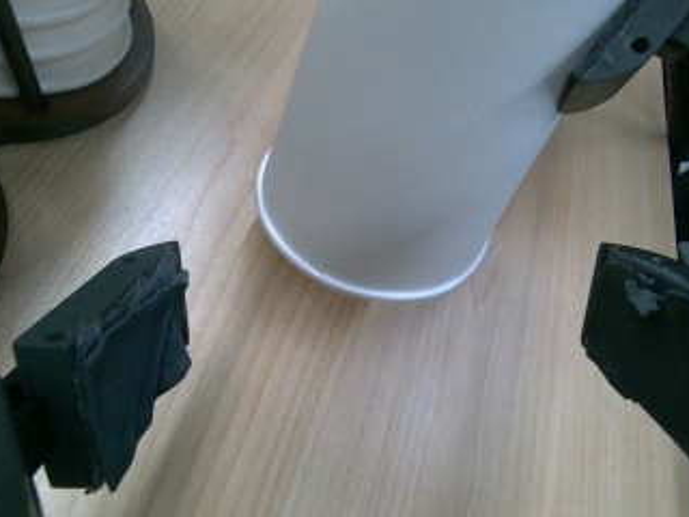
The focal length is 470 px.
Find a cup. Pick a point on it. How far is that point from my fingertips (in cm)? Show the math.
Where the fingertips would meet: at (379, 266), depth ~ 11.2 cm
Cup: at (423, 115), depth ~ 11.1 cm
Ahead = object depth - fingertip depth = 11.1 - 11.2 = -0.1 cm
Right of the fingertips ~ 1.0 cm
Down from the fingertips ~ -3.6 cm
Straight-line distance = sqrt(ahead**2 + right**2 + down**2) = sqrt((-0.1)**2 + 1.0**2 + (-3.6)**2) = 3.7 cm
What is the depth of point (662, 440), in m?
0.217
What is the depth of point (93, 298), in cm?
6.9
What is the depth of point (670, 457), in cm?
21.4
